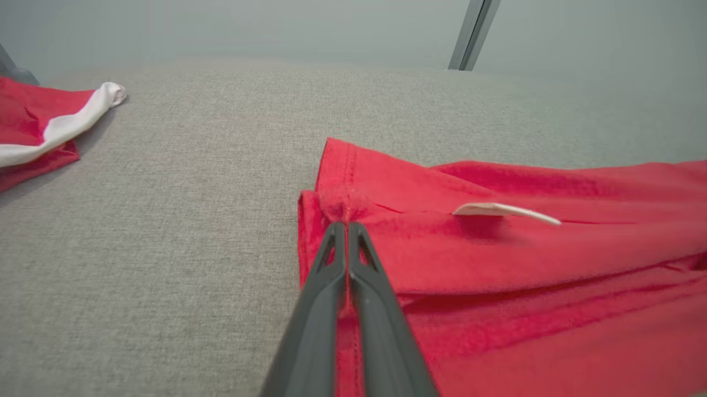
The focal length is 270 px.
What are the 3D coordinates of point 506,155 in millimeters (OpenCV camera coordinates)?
(123, -45, 215)

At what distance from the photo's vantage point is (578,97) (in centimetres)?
32.1

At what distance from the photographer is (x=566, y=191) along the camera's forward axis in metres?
0.194

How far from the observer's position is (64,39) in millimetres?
504

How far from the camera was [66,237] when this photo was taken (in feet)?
0.461

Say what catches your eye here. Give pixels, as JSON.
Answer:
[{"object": "white label", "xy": [505, 210]}]

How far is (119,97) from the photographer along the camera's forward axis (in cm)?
22.6

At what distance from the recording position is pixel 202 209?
0.158 metres

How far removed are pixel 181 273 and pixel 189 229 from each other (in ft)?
0.088

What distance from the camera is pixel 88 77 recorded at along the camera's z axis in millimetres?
272

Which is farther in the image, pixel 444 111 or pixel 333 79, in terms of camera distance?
pixel 333 79

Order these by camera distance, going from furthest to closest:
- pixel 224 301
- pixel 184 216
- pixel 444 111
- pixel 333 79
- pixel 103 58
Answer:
1. pixel 103 58
2. pixel 333 79
3. pixel 444 111
4. pixel 184 216
5. pixel 224 301

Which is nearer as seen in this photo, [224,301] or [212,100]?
[224,301]

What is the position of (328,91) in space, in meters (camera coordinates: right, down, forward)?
(-0.025, -0.118, 0.265)

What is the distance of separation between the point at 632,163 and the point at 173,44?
2.477ft

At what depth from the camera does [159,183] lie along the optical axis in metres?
0.168

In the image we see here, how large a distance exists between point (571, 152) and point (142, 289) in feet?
1.050

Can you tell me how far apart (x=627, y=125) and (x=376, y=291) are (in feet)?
1.257
